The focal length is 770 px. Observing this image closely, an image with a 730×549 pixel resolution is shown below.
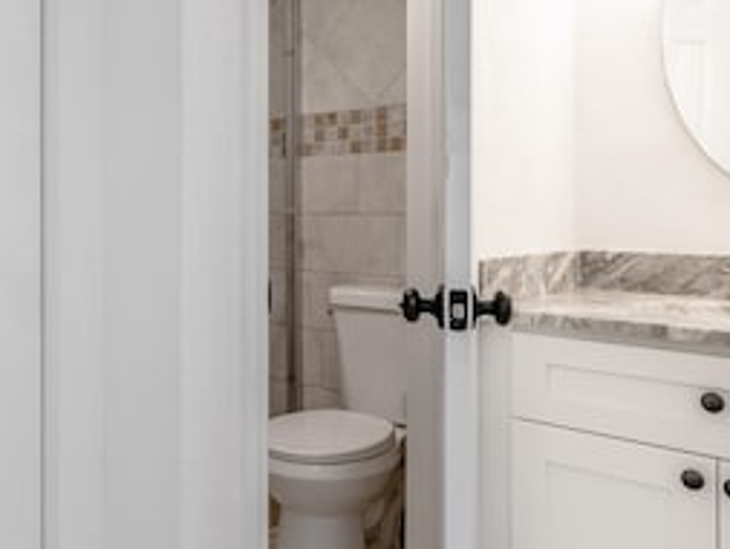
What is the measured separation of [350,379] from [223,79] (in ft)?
5.78

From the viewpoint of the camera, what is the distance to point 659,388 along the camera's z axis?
174 centimetres

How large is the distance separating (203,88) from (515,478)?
1210 mm

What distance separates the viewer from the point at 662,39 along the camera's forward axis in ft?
7.18

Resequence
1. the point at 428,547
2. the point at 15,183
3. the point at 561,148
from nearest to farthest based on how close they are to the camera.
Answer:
1. the point at 15,183
2. the point at 428,547
3. the point at 561,148

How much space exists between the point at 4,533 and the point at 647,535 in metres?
1.26

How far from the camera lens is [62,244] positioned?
1134mm

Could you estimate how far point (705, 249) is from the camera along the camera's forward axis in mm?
2182

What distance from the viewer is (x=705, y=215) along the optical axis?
218cm

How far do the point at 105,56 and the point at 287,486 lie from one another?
131cm

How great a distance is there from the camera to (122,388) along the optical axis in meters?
1.19

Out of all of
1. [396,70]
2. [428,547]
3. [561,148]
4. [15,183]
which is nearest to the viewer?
[15,183]

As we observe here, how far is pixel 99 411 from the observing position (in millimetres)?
1217

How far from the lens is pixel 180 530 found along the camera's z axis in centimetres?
113

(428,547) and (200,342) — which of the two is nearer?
(200,342)

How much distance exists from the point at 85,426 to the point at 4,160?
0.44 metres

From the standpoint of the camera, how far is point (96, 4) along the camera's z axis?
3.77ft

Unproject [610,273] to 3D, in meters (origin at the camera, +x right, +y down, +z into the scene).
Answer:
(0.63, -0.02, 2.30)

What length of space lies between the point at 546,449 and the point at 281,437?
28.7 inches

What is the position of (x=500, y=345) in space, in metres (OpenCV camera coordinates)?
(0.29, 0.15, 1.92)

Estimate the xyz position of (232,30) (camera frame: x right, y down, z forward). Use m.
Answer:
(-0.21, -0.38, 1.16)

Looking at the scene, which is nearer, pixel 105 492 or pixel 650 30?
pixel 105 492

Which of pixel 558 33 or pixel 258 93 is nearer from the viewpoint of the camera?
pixel 258 93
